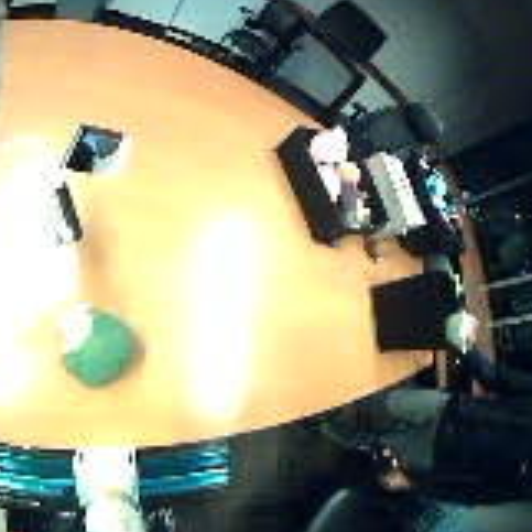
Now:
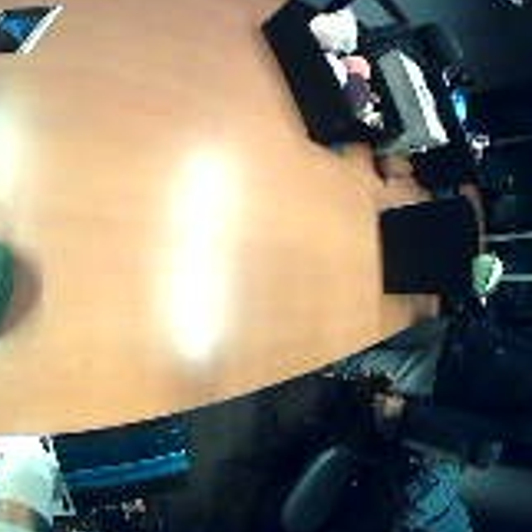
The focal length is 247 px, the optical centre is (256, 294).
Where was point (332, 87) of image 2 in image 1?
[327, 201]
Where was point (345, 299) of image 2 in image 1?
[344, 358]
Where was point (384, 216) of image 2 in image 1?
[375, 291]
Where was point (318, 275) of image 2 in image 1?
[322, 342]
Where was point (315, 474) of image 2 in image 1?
[331, 510]
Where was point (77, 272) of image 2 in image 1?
[169, 342]
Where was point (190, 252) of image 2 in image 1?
[236, 330]
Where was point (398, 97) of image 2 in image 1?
[381, 192]
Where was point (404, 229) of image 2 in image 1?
[387, 304]
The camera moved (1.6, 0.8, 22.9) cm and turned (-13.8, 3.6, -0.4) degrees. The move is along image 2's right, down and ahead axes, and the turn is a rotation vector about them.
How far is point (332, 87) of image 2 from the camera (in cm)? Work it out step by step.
In image 1: (327, 201)
Lens distortion: too large to triangulate
Estimated depth ≈ 42.5 cm
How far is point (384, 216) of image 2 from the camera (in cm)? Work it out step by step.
In image 1: (375, 291)
Lens distortion: too large to triangulate
Estimated depth ≈ 70.6 cm
